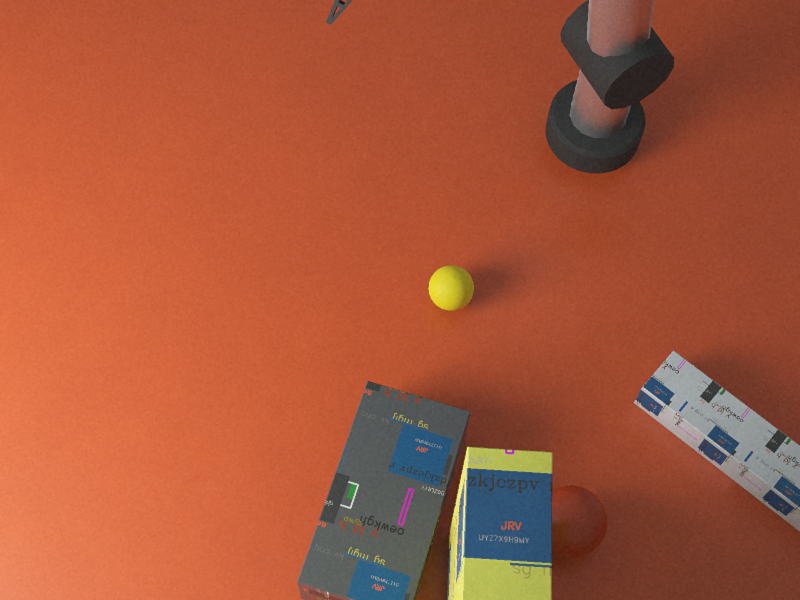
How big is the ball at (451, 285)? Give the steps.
Physical span ≈ 3.9 cm
Edge pixels: (451, 265), (451, 310)
Apparent span = 310 - 265 = 45 px
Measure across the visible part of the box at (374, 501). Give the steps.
Physical span ≈ 8.8 cm
Edge pixels: (330, 487), (439, 521)
Apparent span = √((439 - 330)² + (521 - 487)²) = 114 px
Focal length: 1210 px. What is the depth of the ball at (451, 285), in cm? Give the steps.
Depth = focal length × physical span / apparent span = 1210 × 3.9 / 45 = 104.9 cm
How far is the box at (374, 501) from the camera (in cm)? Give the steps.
Depth = focal length × physical span / apparent span = 1210 × 8.8 / 114 = 93.4 cm
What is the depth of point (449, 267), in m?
1.06
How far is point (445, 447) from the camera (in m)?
0.96
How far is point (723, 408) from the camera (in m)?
1.00
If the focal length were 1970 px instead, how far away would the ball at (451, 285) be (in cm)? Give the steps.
Depth = focal length × physical span / apparent span = 1970 × 3.9 / 45 = 170.7 cm
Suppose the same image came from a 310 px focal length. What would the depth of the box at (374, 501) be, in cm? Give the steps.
Depth = focal length × physical span / apparent span = 310 × 8.8 / 114 = 23.9 cm
